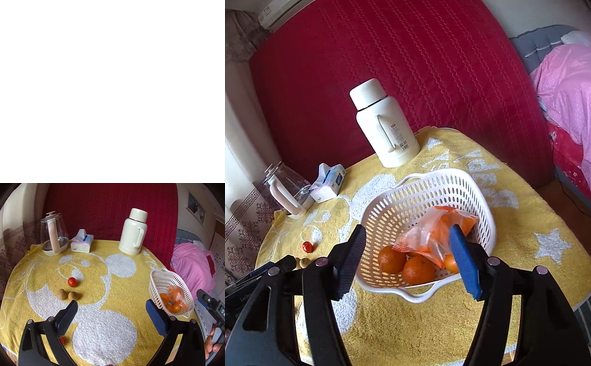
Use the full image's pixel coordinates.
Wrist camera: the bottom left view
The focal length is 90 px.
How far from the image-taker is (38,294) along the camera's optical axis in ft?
0.634

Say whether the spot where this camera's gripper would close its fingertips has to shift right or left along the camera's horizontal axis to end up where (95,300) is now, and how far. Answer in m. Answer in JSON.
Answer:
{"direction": "left", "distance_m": 0.044}

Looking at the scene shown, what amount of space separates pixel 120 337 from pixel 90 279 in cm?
19.8

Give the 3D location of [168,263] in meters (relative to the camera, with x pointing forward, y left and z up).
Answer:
(1.108, -0.867, 0.185)

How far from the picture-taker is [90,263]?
1.058 ft

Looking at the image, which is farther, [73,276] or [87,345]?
[73,276]

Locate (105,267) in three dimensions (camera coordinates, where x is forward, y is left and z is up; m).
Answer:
(0.325, 0.022, 0.032)

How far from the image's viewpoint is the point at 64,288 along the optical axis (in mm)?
234

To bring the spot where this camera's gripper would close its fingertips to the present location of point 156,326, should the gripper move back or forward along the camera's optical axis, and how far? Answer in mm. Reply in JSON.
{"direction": "back", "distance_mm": 59}

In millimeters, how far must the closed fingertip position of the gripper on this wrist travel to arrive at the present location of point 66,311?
70

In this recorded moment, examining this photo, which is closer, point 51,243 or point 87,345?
point 87,345

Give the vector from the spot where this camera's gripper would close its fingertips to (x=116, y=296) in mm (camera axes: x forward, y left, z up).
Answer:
(117, -15, -25)

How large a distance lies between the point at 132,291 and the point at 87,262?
0.195 metres

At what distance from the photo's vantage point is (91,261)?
13.13 inches

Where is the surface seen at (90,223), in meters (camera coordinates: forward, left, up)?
(0.754, 0.212, 0.538)

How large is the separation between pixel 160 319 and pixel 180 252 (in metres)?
1.518

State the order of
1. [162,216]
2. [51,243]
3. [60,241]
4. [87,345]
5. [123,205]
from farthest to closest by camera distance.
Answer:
[162,216], [123,205], [60,241], [51,243], [87,345]

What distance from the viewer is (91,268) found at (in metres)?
0.307

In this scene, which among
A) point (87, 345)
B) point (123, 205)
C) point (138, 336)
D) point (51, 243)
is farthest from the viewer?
point (123, 205)

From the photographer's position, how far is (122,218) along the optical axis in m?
0.769

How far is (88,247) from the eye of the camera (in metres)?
0.369

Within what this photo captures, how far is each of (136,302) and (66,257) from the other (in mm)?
329

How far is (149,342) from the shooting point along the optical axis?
0.154m

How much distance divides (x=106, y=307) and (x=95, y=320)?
0.047m

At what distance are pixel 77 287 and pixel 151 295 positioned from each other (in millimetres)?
222

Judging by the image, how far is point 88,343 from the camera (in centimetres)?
14.1

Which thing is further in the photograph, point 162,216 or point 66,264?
point 162,216
